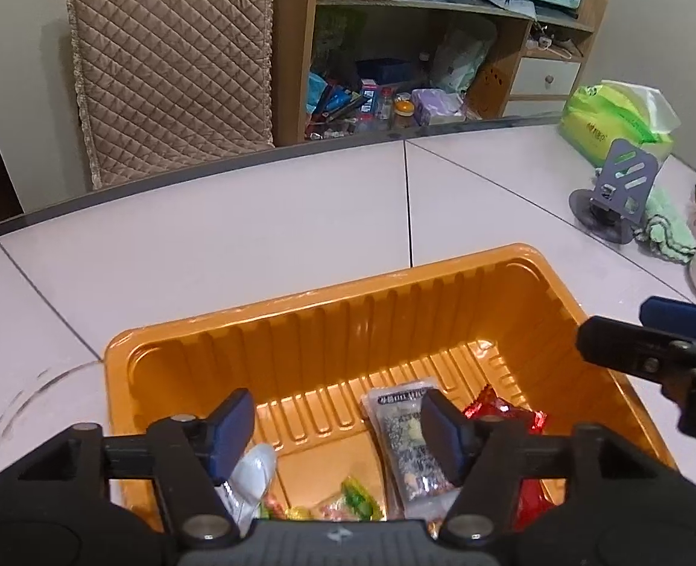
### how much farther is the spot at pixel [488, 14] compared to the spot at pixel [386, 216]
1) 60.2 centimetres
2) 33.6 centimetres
1) 60.2 centimetres

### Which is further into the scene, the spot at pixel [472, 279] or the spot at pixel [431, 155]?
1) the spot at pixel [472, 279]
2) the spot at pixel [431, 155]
2) the spot at pixel [431, 155]

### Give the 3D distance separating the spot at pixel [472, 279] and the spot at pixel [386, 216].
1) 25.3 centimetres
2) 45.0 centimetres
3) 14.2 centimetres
3) 14.2 centimetres

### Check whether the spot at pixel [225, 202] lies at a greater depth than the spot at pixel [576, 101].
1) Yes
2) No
2) No

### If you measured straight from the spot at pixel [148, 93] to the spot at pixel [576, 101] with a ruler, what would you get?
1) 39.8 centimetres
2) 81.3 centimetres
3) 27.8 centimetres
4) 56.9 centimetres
2) 81.3 centimetres

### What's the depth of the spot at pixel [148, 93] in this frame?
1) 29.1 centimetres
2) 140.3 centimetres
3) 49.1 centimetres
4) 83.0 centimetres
4) 83.0 centimetres

